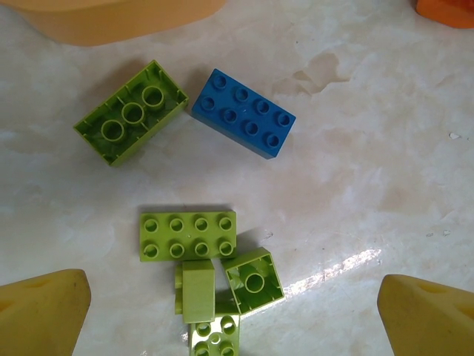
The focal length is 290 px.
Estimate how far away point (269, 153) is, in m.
0.192
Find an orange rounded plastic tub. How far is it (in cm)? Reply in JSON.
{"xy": [79, 22], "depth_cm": 14.4}
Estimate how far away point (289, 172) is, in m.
0.216
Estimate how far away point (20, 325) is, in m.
0.065
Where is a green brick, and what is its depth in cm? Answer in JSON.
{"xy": [145, 104], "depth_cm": 17.8}
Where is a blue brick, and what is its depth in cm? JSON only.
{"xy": [227, 107], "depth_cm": 18.8}
